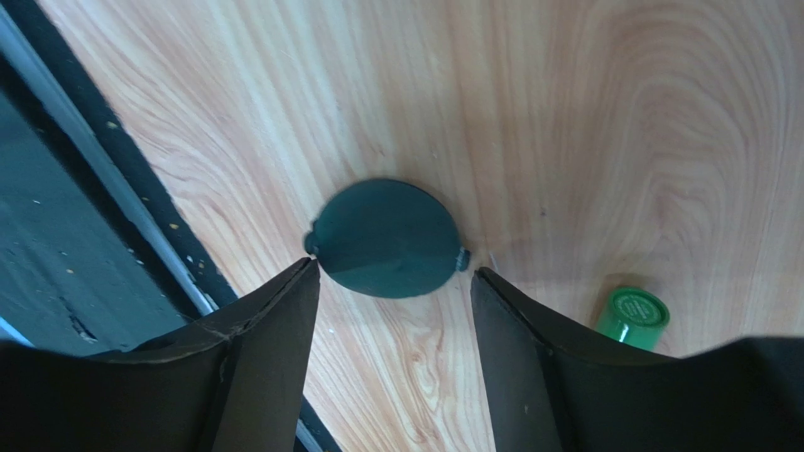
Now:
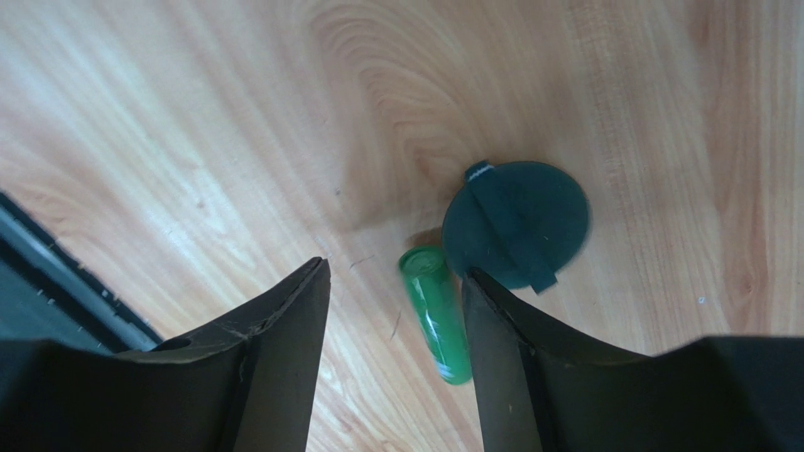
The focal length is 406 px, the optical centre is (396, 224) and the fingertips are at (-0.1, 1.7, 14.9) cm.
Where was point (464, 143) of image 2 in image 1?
[725, 190]
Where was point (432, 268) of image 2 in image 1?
[648, 319]
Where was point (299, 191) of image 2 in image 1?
[498, 203]
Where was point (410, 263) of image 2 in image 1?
[620, 305]
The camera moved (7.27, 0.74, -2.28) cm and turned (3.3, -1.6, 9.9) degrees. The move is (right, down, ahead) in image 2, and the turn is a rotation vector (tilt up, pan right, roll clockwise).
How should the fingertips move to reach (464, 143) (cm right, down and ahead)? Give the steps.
Same point in image 1: (725, 190)
Lens distortion: small
With the camera's turn undone = (725, 190) rotated by (-3.3, 1.6, -9.9) degrees = (733, 155)
Disparity in x = 733 - 464 = 269 px
Pixels from centre = 733 - 396 = 337 px
Depth = (focal length * move right - pixels from centre * move ahead) / disparity = (406 * 7.27 - 337 * (-2.28)) / 269 = (2951.62 - (-768.36)) / 269 = 3719.98 / 269 = 13.8 cm
Right of the camera = (x - centre x) * depth / focal length = (464 - 396) * 13.8 / 406 = 2.3 cm
Down from the camera = (y - centre y) * depth / focal length = (143 - 224) * 13.8 / 406 = -2.8 cm
From the fingertips = (right, down, depth) - fingertips = (2.3, -2.8, 13.8) - (-0.1, 1.7, 14.9) = (2.4, -4.5, -1.1) cm
Would the fingertips close on that exact spot? no
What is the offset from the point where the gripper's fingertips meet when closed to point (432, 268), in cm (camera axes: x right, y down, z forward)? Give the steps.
Same point in image 1: (648, 319)
Lens distortion: small
With the camera's turn undone = (648, 319) rotated by (-3.3, 1.6, -9.9) degrees = (682, 298)
Disparity in x = 682 - 432 = 250 px
Pixels from centre = 682 - 396 = 286 px
Depth = (focal length * move right - pixels from centre * move ahead) / disparity = (406 * 7.27 - 286 * (-2.28)) / 250 = (2951.62 - (-652.08)) / 250 = 3603.7 / 250 = 14.4 cm
Right of the camera = (x - centre x) * depth / focal length = (432 - 396) * 14.4 / 406 = 1.3 cm
Down from the camera = (y - centre y) * depth / focal length = (268 - 224) * 14.4 / 406 = 1.6 cm
From the fingertips = (right, down, depth) - fingertips = (1.3, 1.6, 14.4) - (-0.1, 1.7, 14.9) = (1.4, -0.1, -0.5) cm
Would the fingertips close on that exact spot? yes
